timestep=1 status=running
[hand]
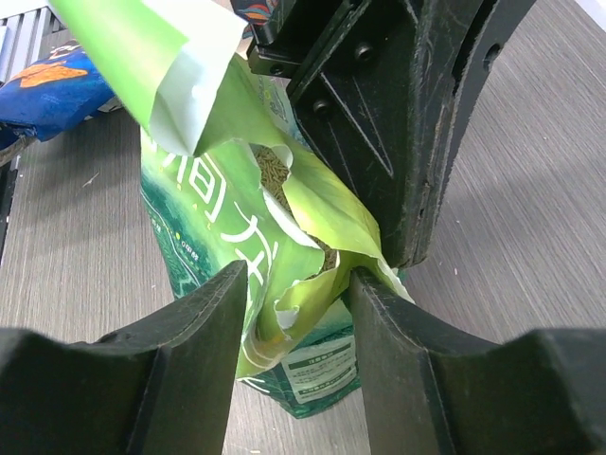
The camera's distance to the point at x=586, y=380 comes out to 3.2 cm.
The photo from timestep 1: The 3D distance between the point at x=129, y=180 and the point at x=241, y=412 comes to 27.9 cm.
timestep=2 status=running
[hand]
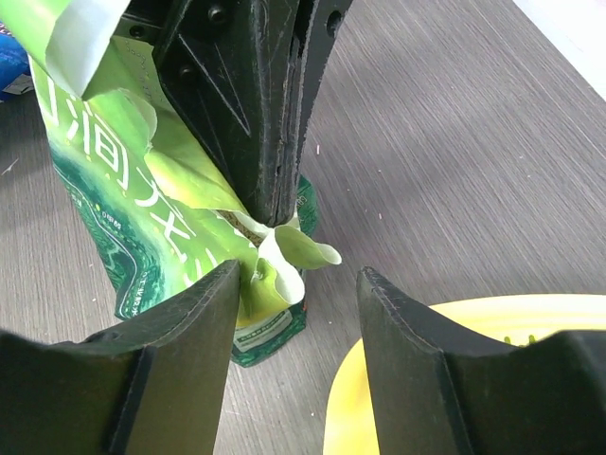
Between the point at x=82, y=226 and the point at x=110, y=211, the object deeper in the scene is the point at x=82, y=226.
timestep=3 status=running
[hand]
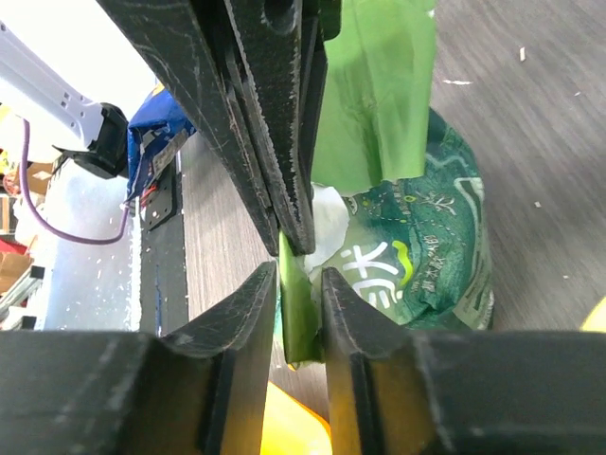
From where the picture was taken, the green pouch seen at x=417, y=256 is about 15.9 cm away.
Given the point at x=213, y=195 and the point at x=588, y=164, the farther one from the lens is the point at x=213, y=195.
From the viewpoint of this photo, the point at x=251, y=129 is 10.5 cm away.
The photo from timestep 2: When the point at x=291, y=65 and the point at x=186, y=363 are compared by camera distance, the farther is the point at x=291, y=65.
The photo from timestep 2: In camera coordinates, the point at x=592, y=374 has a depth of 3.4 cm.
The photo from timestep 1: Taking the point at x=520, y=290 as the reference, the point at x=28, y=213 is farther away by 12.4 cm.
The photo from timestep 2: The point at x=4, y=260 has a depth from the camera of 36.4 cm.
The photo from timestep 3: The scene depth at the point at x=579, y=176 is 23.3 cm.
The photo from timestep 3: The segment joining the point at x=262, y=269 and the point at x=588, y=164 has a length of 22.4 cm.
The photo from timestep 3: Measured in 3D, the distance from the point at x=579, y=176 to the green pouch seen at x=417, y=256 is 15.3 cm.
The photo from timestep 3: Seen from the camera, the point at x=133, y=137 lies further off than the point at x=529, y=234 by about 14.8 cm.
